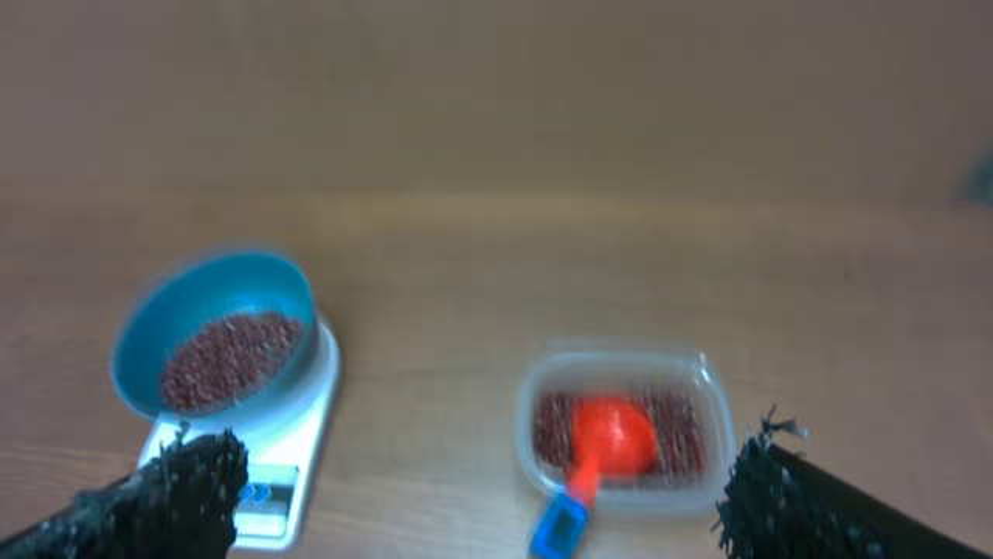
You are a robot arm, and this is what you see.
Is the orange scoop at column 615, row 444 at a distance of less than 20 centimetres from the tips of the gripper fingers? Yes or no?
=> No
How far do the fingertips need to slide left or right to match up with the scale at column 276, row 429, in centimeters?
=> Left 19.2 centimetres
Could you estimate how far the scale at column 276, row 429 is from the camera, in centimeters?
=> 44.3 centimetres
